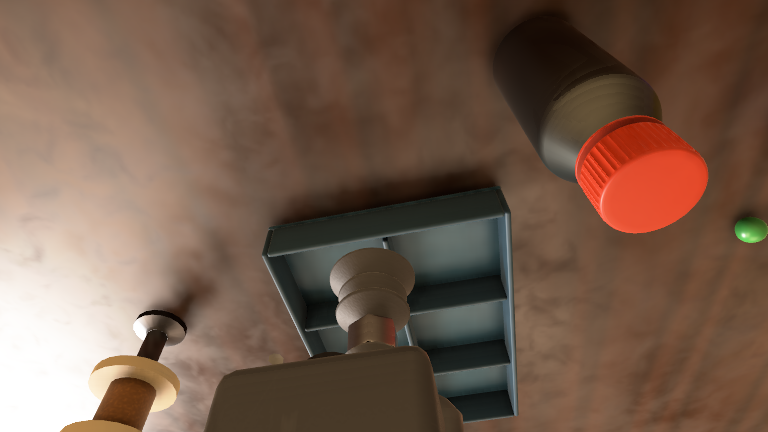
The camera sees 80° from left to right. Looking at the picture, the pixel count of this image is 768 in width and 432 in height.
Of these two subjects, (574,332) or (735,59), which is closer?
(735,59)

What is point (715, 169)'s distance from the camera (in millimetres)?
300

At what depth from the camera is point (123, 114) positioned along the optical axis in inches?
10.41

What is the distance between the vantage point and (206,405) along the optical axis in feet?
1.466

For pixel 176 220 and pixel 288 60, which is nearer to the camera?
pixel 288 60

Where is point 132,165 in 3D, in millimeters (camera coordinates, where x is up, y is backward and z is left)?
(31, -285, 156)

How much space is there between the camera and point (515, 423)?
48.6 centimetres

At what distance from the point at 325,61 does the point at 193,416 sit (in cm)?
38.7

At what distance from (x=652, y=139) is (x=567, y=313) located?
270 millimetres

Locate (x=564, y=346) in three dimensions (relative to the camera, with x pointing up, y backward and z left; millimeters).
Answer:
(-116, -408, -161)

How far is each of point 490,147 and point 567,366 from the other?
0.834 feet

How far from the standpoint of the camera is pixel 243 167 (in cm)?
28.8

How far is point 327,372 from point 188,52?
0.763ft

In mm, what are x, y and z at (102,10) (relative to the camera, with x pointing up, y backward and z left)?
(104, -231, 142)

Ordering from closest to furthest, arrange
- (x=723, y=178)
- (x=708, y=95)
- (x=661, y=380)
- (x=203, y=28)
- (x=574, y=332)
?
1. (x=203, y=28)
2. (x=708, y=95)
3. (x=723, y=178)
4. (x=574, y=332)
5. (x=661, y=380)

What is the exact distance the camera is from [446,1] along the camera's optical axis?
0.233 m

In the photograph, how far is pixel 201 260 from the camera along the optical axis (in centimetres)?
33.4

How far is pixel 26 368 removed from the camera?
1.323 feet

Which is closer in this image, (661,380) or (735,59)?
(735,59)

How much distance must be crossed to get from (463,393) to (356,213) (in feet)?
0.784

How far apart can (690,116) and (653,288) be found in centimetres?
15.2

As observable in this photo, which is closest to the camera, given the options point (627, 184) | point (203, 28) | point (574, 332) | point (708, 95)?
point (627, 184)

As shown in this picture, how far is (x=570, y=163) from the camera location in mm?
174
